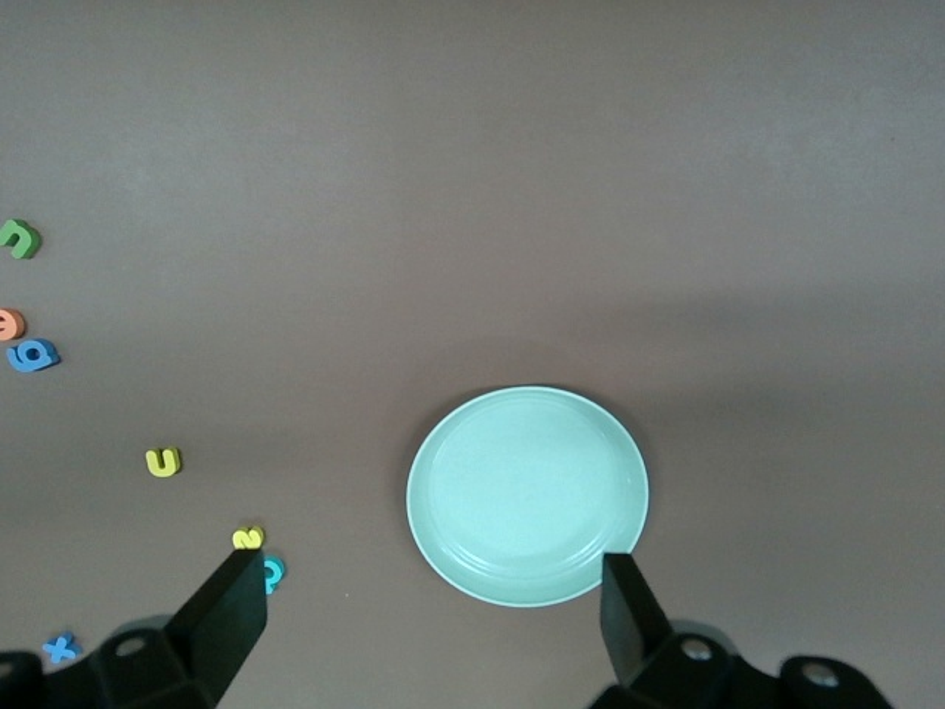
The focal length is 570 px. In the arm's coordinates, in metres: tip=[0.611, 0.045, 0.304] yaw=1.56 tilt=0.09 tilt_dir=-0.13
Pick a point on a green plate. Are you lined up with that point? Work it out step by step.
Green plate: pixel (527, 495)
Spot straight below the gripper: (462, 354)
Error right in the image ≈ 0.053 m
Error up in the image ≈ -0.123 m
Image right, in the arm's axes = (cos(yaw), sin(yaw)) = (cos(1.56), sin(1.56)) = (0.011, 1.000)
Image up, in the arm's axes = (-sin(yaw), cos(yaw)) = (-1.000, 0.011)
Move = error right × image right + error up × image up = 0.053 × (0.011, 1.000) + (-0.123) × (-1.000, 0.011) = (0.124, 0.052) m
Goal = tip + move = (0.611, 0.045) + (0.124, 0.052) = (0.735, 0.097) m
Distance to move = √(0.124² + 0.052²) = 0.134 m
Lined up (within 0.02 m)? 0.134 ≥ 0.02, so no
